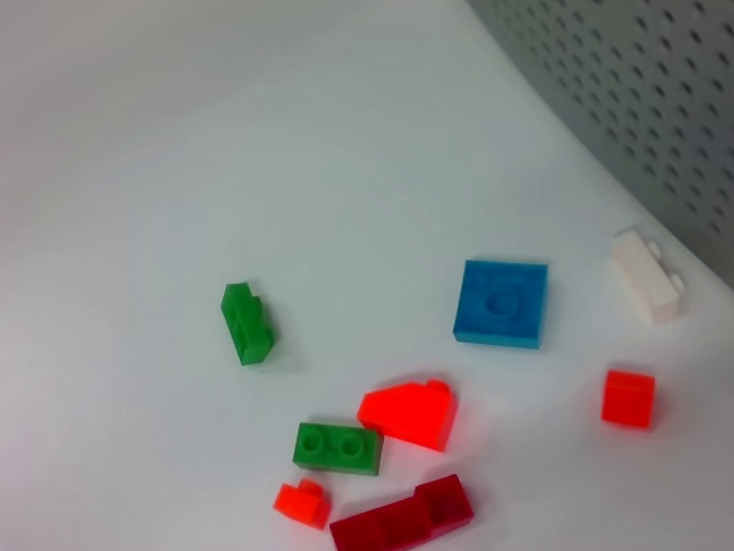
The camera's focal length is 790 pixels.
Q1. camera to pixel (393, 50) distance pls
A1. 38.8 cm

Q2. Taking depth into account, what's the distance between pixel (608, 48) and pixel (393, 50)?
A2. 15.1 cm

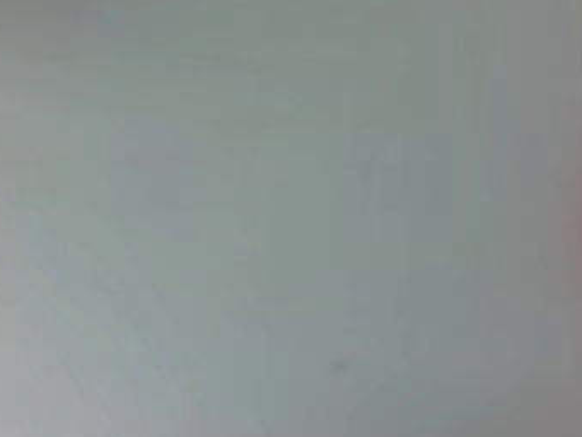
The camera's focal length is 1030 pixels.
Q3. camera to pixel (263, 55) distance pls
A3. 19.6 cm

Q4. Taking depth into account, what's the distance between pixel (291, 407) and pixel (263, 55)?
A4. 6.6 cm

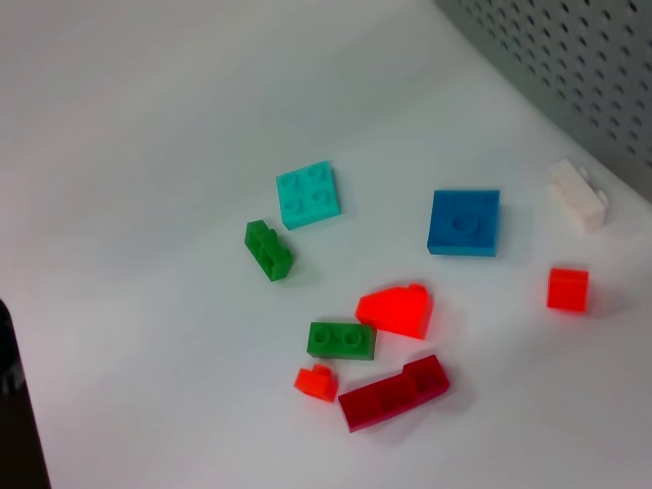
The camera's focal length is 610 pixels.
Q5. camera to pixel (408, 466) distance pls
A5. 27.3 cm

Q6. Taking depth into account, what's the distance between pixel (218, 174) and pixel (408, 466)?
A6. 20.3 cm

